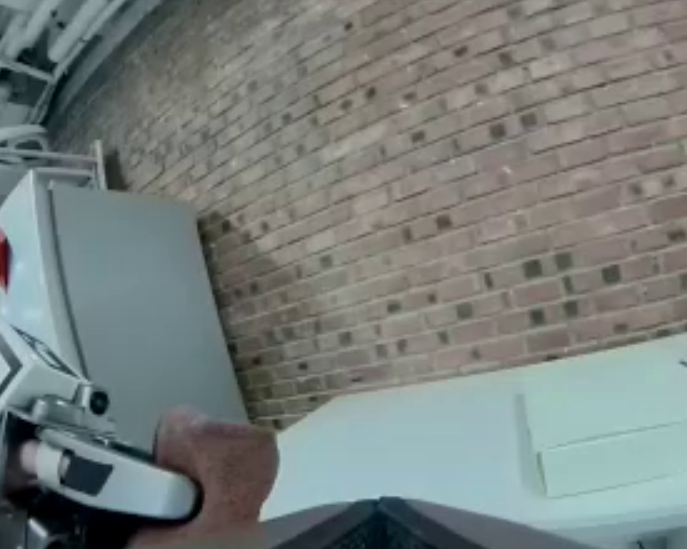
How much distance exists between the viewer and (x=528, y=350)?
0.854m

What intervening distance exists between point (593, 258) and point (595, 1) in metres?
0.667

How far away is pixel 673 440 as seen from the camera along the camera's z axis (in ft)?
0.877

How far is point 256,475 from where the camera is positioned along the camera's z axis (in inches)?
7.70

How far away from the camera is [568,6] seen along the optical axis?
2.532 ft

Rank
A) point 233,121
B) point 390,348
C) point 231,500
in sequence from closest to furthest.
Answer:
point 231,500 → point 390,348 → point 233,121

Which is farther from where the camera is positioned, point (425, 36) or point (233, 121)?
point (233, 121)

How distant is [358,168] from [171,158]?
83.4 centimetres

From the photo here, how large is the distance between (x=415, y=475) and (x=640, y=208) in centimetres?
77.7

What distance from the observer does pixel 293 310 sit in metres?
1.183

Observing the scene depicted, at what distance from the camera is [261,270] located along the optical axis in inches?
48.82

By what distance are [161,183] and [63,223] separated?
0.653m

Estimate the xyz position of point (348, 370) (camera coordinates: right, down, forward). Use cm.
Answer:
(1.2, 28.5, 109.7)

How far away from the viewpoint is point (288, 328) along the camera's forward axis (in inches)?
47.00

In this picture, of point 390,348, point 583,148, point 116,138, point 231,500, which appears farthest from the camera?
point 116,138

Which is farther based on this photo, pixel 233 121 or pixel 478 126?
pixel 233 121

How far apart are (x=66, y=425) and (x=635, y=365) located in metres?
0.661

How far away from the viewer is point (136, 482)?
6.95 inches

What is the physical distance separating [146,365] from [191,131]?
901mm

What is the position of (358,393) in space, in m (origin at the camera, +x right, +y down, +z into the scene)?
(0.041, 0.353, 1.086)

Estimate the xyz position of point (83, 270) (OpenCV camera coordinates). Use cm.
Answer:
(-66.1, -2.2, 88.2)

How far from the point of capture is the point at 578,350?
0.797m

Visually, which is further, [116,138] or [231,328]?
[116,138]
